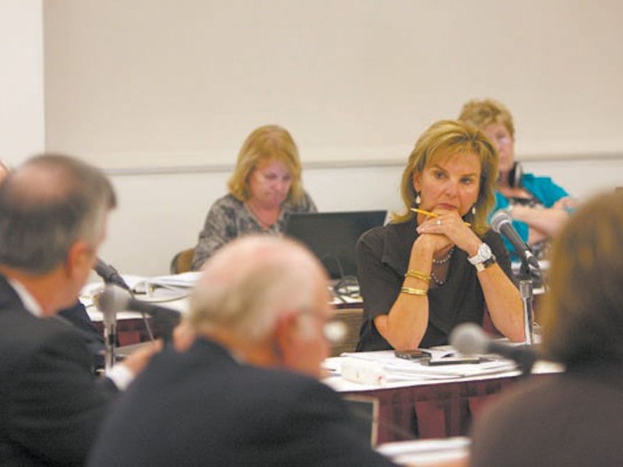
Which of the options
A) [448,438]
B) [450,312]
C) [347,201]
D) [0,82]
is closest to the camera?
[448,438]

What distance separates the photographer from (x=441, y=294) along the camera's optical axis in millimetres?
7279

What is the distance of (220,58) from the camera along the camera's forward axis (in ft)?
43.6

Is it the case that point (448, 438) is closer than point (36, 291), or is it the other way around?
point (36, 291)

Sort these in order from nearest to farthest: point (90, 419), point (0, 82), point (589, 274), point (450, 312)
point (589, 274) < point (90, 419) < point (450, 312) < point (0, 82)

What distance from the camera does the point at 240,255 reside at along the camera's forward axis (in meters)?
3.31

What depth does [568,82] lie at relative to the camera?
574 inches

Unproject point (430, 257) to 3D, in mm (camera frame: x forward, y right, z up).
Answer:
(7072, 358, -72)

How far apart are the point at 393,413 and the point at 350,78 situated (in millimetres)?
8018

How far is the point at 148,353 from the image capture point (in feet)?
16.1

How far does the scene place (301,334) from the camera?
336 cm

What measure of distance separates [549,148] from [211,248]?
3716mm

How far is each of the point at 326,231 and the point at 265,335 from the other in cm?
676

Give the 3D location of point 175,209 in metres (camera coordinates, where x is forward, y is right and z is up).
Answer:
(13.10, -0.76, 0.13)

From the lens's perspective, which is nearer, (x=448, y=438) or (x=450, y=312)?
(x=448, y=438)

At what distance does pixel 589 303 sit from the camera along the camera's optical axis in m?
3.07

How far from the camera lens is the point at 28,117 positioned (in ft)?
38.0

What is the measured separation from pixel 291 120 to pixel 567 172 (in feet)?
6.03

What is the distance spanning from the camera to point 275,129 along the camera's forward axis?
470 inches

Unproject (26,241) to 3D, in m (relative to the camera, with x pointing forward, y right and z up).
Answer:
(4.13, -0.50, -0.01)

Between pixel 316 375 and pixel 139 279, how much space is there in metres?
6.04

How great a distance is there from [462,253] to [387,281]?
316 millimetres

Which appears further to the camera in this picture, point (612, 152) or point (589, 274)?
point (612, 152)
